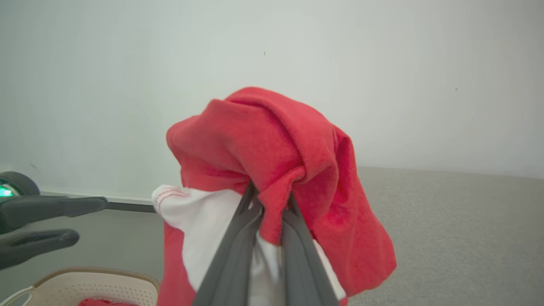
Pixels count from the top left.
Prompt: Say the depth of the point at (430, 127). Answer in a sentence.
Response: Relative to the camera, the point at (430, 127) sits at a depth of 24.9 in.

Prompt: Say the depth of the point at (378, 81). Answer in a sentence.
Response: Relative to the camera, the point at (378, 81) sits at a depth of 22.8 in.

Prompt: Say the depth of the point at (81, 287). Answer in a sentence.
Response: Relative to the camera, the point at (81, 287) sits at a depth of 18.4 in.

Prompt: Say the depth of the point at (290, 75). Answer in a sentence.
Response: Relative to the camera, the point at (290, 75) sits at a depth of 22.9 in.

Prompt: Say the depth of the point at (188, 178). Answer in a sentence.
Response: Relative to the camera, the point at (188, 178) sits at a depth of 4.5 in.

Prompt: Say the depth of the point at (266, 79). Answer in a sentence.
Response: Relative to the camera, the point at (266, 79) sits at a depth of 23.2 in.

